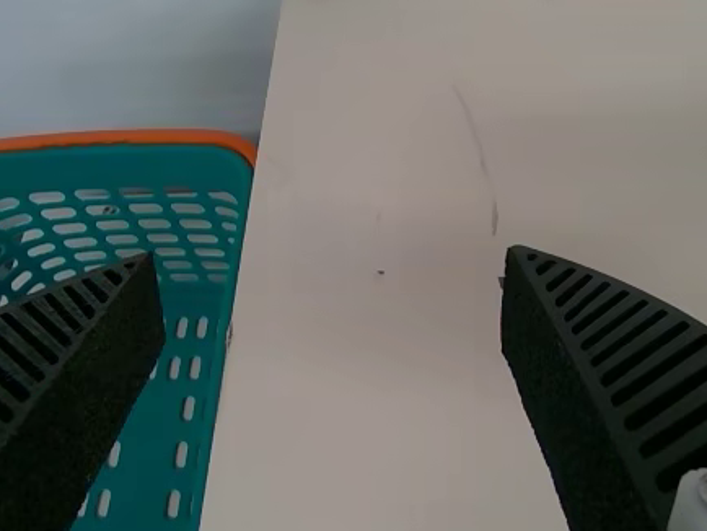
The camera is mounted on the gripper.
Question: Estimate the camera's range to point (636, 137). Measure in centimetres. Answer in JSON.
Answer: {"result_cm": 32.7}

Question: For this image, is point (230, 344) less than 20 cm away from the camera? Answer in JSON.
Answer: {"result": false}

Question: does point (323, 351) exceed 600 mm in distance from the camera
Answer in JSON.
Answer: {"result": false}

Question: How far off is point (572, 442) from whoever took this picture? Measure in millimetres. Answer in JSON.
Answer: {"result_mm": 91}

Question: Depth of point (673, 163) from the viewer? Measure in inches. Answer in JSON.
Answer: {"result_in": 12.5}

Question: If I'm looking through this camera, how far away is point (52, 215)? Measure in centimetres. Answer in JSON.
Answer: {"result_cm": 48.7}

